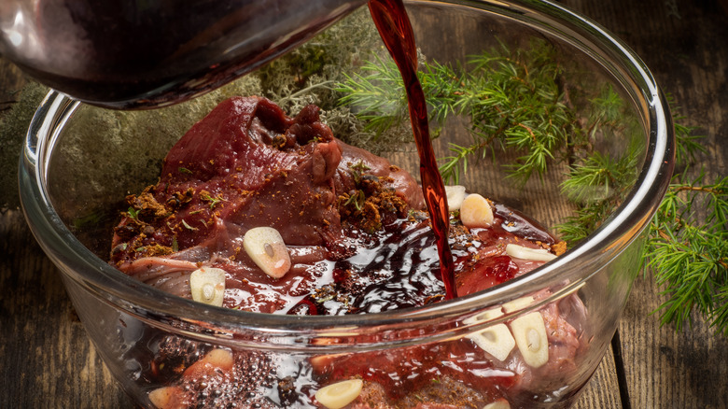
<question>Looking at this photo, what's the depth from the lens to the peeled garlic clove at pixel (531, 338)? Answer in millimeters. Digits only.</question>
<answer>475</answer>
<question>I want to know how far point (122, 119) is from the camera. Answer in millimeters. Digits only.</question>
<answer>598</answer>
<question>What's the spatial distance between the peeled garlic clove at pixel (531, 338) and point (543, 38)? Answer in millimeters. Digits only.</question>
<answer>184</answer>
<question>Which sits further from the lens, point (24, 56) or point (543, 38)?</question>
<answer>point (543, 38)</answer>
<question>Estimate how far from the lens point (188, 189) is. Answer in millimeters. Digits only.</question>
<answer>570</answer>
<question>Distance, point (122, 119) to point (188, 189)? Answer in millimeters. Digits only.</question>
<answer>60</answer>
